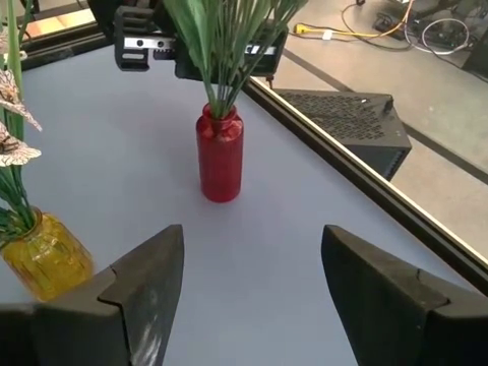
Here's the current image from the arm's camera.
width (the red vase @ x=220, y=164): 4.9 cm
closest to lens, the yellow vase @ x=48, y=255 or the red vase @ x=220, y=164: the yellow vase
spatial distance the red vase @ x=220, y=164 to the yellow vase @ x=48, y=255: 19.1 cm
